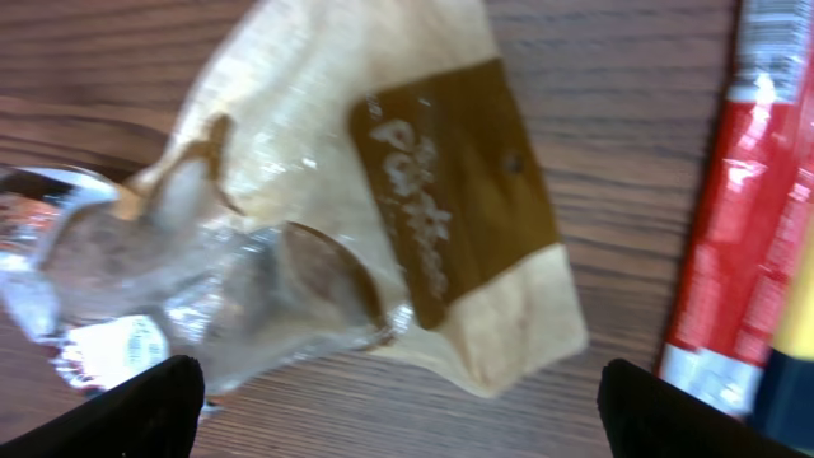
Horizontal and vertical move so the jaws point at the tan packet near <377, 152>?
Go 0.007 meters to the left and 0.043 meters up.
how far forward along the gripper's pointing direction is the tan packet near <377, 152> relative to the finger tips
0.041 meters ahead.
